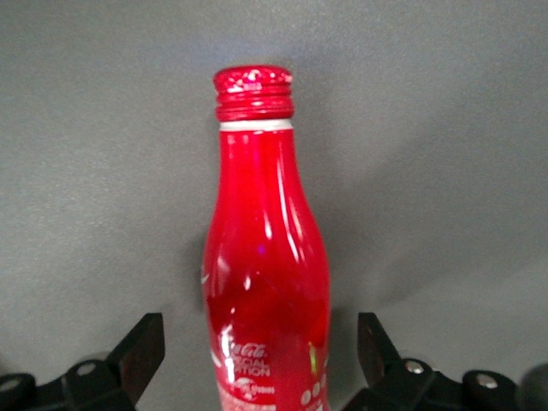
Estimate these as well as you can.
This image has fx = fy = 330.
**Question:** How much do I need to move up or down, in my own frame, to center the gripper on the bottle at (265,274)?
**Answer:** Up by 3.2cm.

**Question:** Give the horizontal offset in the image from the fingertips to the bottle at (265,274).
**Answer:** Right by 0.5cm.

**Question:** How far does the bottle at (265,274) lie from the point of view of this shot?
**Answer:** 12.4cm.

